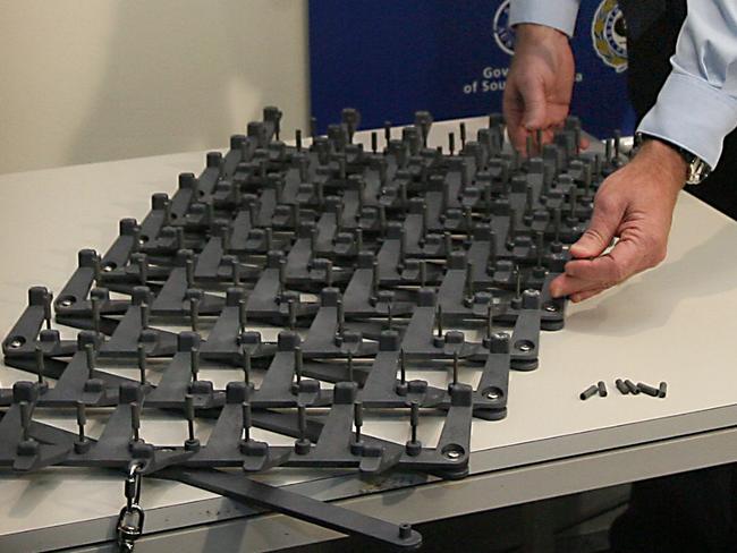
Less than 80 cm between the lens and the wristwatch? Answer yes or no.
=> no
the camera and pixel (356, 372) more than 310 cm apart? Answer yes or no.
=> no
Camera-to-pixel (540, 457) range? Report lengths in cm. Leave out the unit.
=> 168
